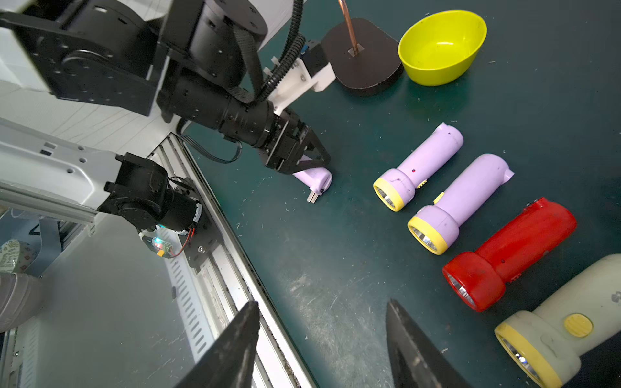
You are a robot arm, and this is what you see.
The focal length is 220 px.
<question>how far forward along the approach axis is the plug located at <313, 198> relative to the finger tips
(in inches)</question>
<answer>9.4</answer>
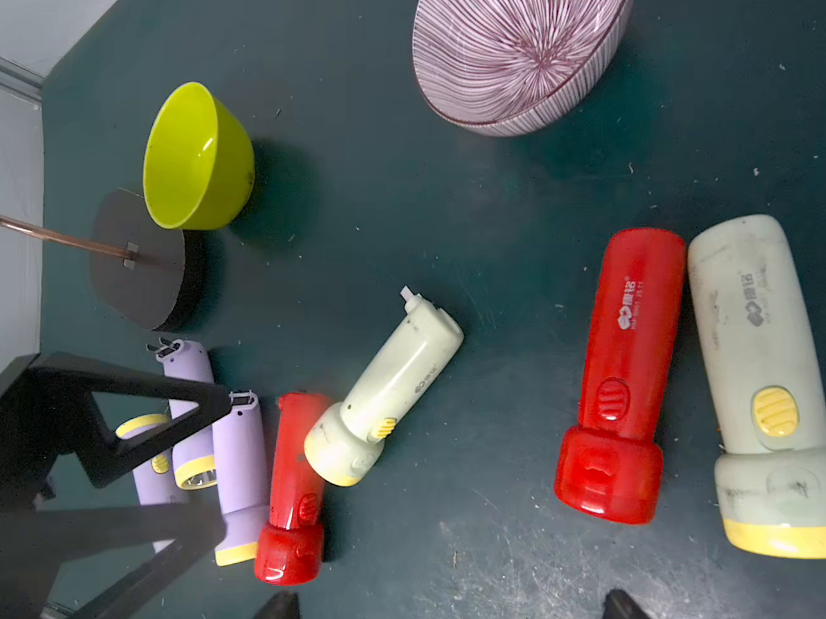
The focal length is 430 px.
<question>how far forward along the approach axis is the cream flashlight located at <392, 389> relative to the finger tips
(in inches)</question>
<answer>6.4</answer>
